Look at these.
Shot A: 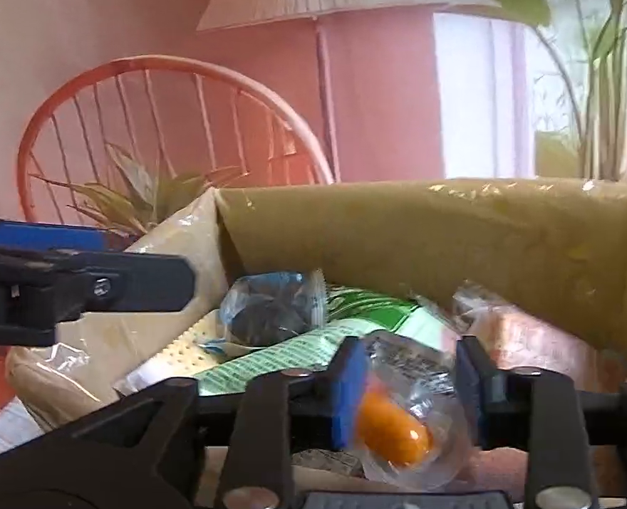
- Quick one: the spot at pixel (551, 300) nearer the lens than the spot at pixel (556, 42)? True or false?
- True.
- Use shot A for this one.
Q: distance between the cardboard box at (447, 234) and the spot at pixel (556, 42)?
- 0.271 metres.
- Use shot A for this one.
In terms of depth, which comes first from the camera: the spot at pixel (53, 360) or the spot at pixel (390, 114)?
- The spot at pixel (53, 360).
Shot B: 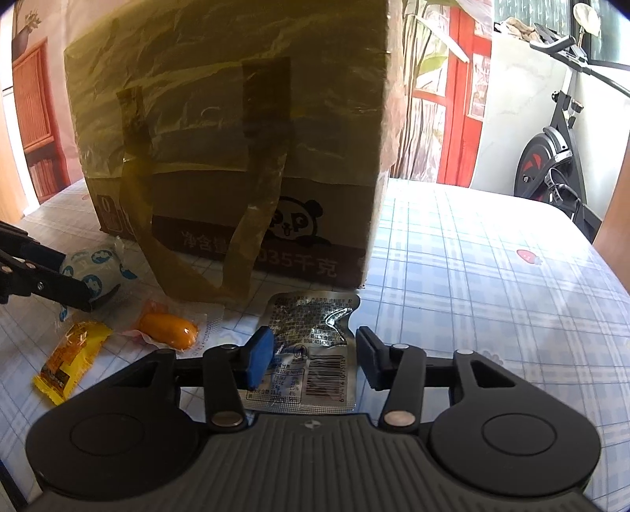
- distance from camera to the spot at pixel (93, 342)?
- 0.148 metres.
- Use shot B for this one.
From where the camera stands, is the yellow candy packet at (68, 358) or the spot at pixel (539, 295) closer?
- The yellow candy packet at (68, 358).
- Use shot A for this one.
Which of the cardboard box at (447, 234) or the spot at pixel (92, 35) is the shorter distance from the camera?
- The cardboard box at (447, 234).
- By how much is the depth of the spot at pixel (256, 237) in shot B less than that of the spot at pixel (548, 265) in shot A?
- 0.115 metres.
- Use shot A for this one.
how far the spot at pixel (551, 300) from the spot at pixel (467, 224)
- 0.068 metres.
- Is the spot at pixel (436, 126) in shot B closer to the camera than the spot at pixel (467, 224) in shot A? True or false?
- False.
